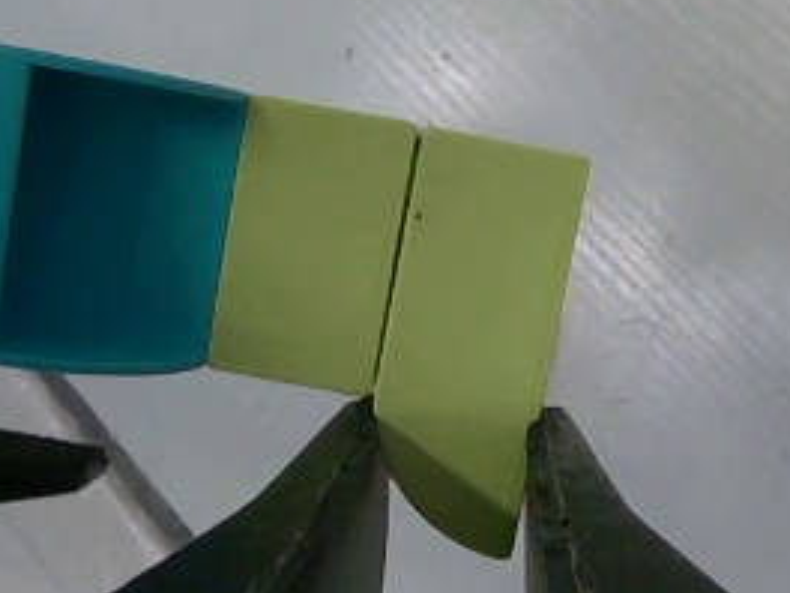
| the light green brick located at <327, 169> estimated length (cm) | 3.1 |
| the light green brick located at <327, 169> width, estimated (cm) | 1.9 |
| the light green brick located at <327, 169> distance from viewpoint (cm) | 13.3 |
